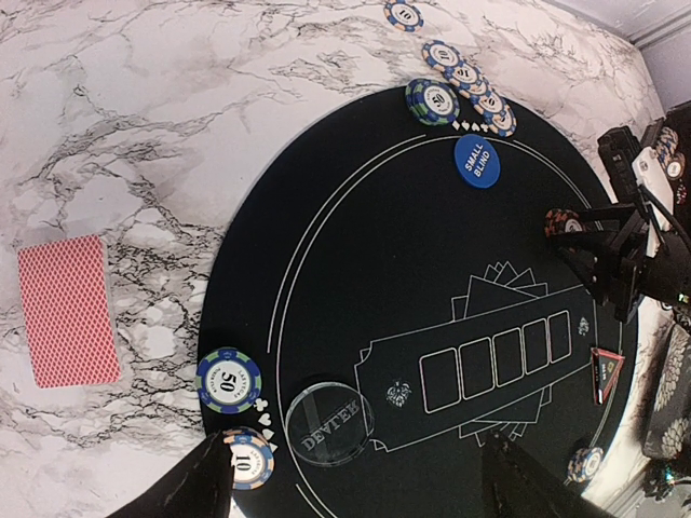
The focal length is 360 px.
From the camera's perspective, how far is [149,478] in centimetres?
19.4

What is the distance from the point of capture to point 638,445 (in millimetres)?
367

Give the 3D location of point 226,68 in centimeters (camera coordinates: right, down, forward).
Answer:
(-9.3, -14.6, 23.2)

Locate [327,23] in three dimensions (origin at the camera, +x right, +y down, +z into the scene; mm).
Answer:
(-21, -205, 261)

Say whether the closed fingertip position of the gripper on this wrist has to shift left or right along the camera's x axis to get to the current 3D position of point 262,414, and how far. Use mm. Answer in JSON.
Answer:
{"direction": "left", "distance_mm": 60}

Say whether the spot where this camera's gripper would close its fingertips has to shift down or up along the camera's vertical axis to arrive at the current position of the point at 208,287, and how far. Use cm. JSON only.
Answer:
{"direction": "up", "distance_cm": 4.0}

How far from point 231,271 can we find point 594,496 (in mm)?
498

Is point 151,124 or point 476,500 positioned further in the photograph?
point 476,500

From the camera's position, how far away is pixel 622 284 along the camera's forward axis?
0.23m

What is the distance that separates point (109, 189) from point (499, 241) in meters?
0.30

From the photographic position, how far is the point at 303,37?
25.3cm

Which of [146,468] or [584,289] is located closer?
[146,468]

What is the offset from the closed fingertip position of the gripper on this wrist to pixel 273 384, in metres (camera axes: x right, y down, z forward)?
(-0.052, 0.024, 0.133)

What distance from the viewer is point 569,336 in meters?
0.32

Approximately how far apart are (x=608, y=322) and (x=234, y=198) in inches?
15.72

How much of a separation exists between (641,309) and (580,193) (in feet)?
0.64

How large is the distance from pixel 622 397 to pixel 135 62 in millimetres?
605

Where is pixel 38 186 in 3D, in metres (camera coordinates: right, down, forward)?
(-0.218, -0.056, 0.183)

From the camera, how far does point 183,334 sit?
0.21 meters

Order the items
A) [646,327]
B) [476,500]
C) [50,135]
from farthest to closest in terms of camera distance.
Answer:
[646,327] > [476,500] > [50,135]

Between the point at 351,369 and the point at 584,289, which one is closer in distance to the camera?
the point at 351,369

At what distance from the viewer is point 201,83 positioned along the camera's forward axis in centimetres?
22.5

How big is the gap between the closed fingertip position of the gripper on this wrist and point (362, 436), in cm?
16.0

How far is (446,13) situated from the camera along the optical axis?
304 millimetres

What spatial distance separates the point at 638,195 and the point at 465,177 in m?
0.14

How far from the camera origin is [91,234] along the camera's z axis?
196 millimetres

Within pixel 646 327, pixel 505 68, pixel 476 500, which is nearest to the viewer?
pixel 476 500
